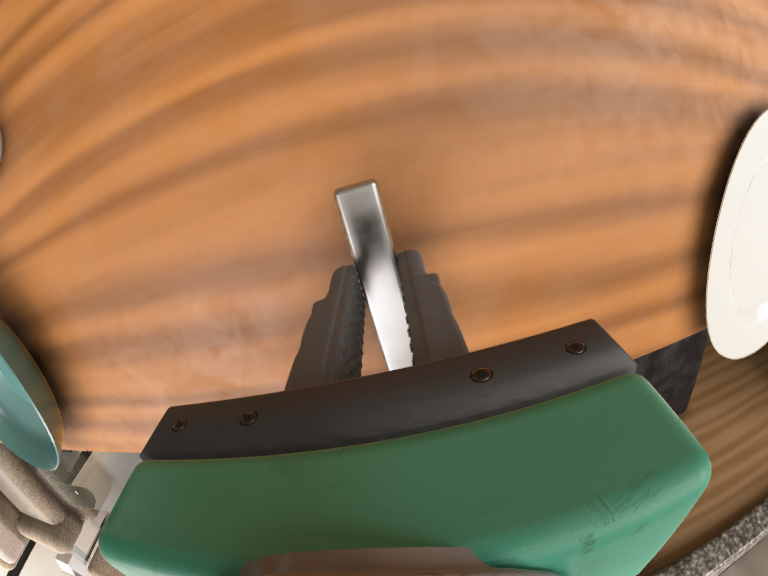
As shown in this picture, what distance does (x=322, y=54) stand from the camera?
0.163m

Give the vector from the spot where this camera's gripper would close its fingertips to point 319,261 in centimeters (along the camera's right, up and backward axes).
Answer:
(-3.7, 1.1, -2.6)

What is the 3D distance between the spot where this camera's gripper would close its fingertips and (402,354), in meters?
0.047

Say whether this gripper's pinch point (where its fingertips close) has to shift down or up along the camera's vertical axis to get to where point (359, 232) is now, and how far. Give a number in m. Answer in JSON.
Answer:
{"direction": "up", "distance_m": 0.022}

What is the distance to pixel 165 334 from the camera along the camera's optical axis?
23.1 centimetres

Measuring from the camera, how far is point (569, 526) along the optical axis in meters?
0.034

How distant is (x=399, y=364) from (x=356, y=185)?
0.104m

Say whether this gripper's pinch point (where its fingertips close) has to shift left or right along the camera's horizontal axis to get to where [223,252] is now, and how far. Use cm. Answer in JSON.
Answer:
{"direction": "left", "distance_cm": 9.9}

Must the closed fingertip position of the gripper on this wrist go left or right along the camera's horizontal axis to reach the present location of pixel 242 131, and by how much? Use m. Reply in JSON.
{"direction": "left", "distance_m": 0.079}

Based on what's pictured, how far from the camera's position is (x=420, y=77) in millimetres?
170

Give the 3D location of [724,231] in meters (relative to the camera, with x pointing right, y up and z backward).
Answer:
(0.267, 0.044, -0.187)

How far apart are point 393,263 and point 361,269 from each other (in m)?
0.016

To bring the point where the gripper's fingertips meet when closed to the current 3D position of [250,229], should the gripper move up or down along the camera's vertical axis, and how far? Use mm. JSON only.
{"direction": "up", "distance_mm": 31}

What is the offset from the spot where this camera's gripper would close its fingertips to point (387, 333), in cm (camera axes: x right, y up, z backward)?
(0.4, -3.0, -1.0)

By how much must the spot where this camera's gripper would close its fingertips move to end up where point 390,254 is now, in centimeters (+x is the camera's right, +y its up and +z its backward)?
(0.5, 1.2, 0.9)

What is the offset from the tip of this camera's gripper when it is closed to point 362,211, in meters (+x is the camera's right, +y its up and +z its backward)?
(-0.009, 0.032, 0.018)

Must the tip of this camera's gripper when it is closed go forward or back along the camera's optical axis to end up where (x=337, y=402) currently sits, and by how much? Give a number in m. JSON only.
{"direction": "back", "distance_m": 0.115}

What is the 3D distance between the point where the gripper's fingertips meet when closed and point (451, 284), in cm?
5.5

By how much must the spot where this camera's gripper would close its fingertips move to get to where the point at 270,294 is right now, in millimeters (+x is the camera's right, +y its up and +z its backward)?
(-71, -9, -34)
